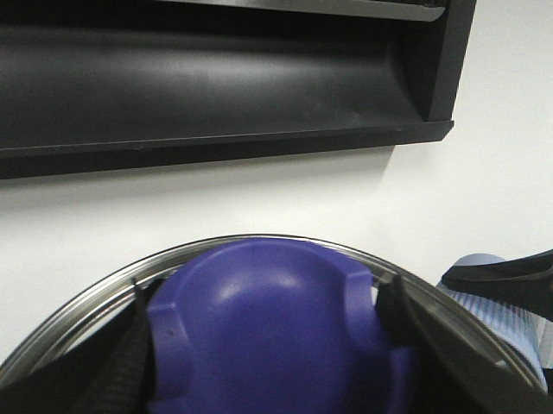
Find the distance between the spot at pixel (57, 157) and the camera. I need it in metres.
0.296 metres
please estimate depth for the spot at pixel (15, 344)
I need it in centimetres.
38.2 centimetres
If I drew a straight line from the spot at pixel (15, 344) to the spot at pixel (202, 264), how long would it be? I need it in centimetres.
37.8 centimetres
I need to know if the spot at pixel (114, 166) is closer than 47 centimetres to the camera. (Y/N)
Y
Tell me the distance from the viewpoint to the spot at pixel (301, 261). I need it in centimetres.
10.4 centimetres
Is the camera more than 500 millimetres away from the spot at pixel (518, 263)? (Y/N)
N
